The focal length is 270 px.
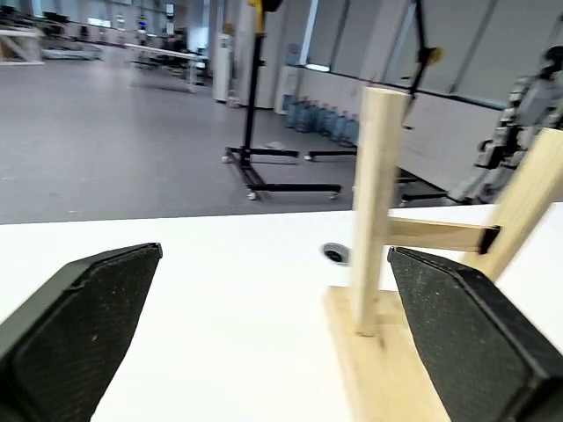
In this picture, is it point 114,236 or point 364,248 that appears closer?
point 364,248

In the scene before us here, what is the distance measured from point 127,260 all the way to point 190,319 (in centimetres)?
22.3

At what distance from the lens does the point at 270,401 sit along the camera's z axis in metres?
0.226

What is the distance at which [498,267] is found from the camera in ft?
0.817

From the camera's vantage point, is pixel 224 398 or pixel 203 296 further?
pixel 203 296

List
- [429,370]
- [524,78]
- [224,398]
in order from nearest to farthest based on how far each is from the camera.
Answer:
1. [429,370]
2. [224,398]
3. [524,78]

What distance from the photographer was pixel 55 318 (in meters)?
0.056

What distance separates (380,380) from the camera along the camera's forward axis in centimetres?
22.9

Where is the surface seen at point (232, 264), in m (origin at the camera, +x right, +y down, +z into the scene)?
(-0.066, 0.046, 0.360)

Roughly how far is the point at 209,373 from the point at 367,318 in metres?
0.153

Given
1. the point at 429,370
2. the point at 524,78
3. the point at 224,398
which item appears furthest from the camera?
the point at 524,78

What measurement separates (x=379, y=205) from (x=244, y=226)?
0.272 m

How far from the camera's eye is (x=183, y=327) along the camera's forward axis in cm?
27.0

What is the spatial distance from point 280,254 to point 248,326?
134 mm

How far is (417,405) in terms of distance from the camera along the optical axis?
8.46 inches

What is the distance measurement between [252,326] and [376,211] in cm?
17.5

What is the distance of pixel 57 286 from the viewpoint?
6.0 cm

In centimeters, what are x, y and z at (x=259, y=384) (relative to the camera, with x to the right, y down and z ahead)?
(-2.0, 13.6, 23.6)

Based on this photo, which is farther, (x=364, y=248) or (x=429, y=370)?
(x=364, y=248)

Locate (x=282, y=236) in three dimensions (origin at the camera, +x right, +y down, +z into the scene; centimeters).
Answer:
(0.2, 1.0, 43.8)

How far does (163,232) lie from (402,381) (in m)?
0.342

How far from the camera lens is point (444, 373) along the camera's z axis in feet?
0.222

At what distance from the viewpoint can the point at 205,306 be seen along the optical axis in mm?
295
